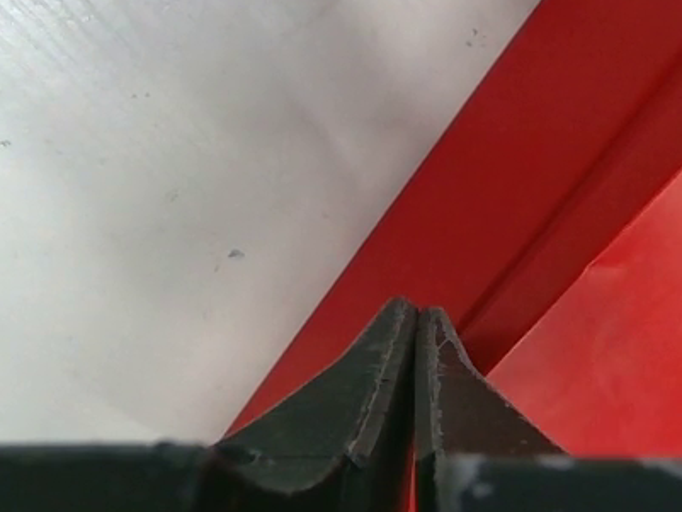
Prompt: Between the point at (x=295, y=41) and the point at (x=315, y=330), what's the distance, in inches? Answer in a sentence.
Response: The point at (x=295, y=41) and the point at (x=315, y=330) are 3.2 inches apart.

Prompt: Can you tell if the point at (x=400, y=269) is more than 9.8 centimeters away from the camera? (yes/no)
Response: yes

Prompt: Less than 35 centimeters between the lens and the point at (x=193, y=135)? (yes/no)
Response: yes

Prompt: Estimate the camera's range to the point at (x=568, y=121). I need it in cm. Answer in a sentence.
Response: From the lens, the point at (x=568, y=121) is about 14.4 centimeters away.

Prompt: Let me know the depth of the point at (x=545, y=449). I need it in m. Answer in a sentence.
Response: From the viewpoint of this photo, the point at (x=545, y=449) is 0.079 meters away.

